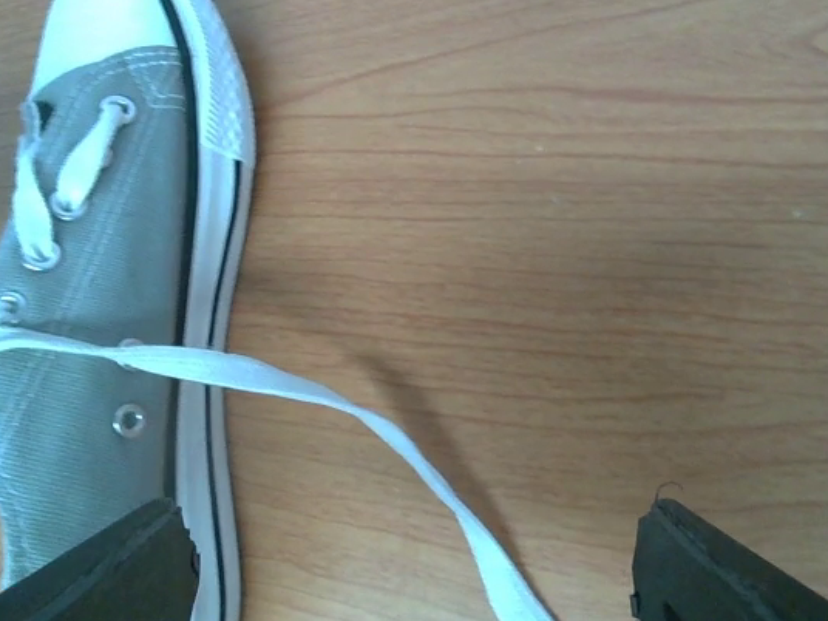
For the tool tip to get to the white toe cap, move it 10 cm to the left, 8 cm up and 14 cm forward.
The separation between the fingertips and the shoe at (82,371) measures 11 cm.
